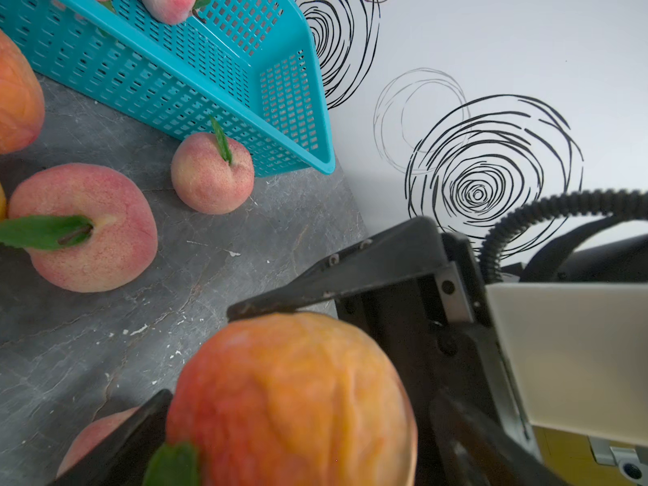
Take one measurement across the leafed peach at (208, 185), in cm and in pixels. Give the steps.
True size ≈ 5.8 cm
Edges: (201, 212), (219, 150)
Apparent size = √((219 − 201)² + (212 − 150)²) = 65 px
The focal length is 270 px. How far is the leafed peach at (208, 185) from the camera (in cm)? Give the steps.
Depth = focal length × true size ÷ apparent size = 270 × 5.8 ÷ 65 = 24.1 cm
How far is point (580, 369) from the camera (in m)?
0.090
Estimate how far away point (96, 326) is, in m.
0.201
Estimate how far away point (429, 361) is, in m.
0.117
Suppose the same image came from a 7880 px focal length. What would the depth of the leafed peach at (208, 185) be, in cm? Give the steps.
Depth = focal length × true size ÷ apparent size = 7880 × 5.8 ÷ 65 = 703.1 cm
